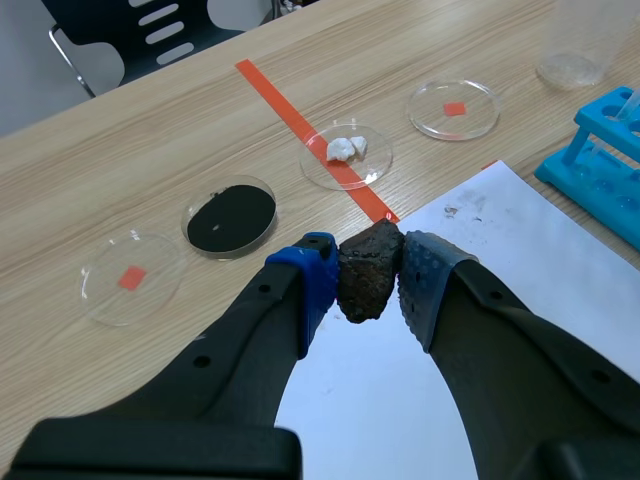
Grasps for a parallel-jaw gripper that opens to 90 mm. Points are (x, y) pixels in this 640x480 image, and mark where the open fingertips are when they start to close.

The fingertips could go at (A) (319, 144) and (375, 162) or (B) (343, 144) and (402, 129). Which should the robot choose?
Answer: A

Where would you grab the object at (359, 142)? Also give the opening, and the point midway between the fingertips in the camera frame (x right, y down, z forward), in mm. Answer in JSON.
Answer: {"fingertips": [[334, 131], [362, 175]], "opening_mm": 67, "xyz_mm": [24, -92, 380]}

